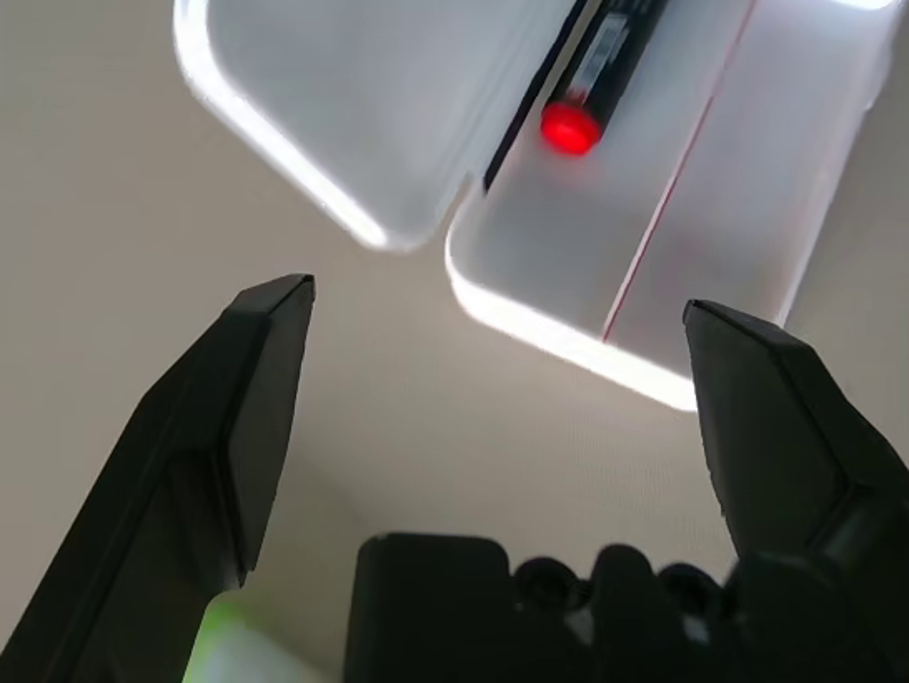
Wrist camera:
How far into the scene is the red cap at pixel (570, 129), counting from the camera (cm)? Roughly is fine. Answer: Maybe 18 cm.
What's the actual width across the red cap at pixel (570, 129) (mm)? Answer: Somewhere near 12 mm.
